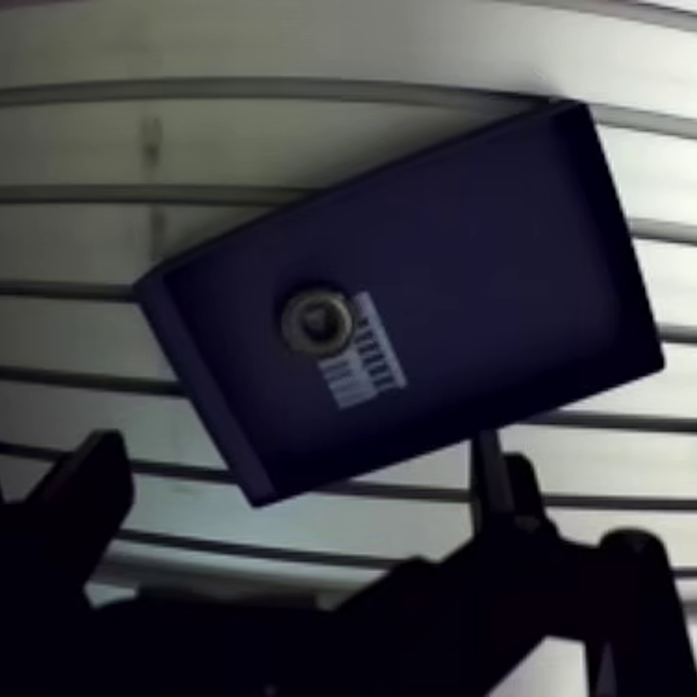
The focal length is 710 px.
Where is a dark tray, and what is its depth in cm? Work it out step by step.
Position in the image: (471, 243)
Opposite edges: (184, 388), (625, 229)
Size in the image = √((625 - 184)² + (388 - 229)²) = 469 px
Real size ≈ 20.8 cm
Depth = focal length · real size / size in the image = 710 · 20.8 / 469 = 31.5 cm
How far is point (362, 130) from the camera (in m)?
0.297
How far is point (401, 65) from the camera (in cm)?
28.5
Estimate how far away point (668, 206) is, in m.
0.308
